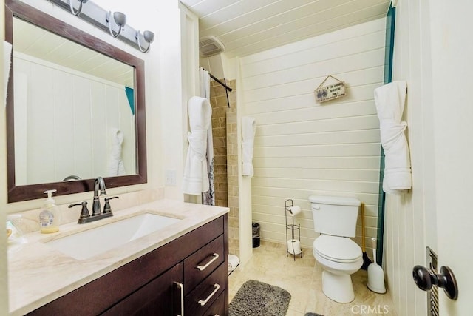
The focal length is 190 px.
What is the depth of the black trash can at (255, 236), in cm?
253.3
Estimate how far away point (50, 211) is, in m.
0.886
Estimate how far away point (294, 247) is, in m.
2.227
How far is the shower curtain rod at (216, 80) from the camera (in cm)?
215.2
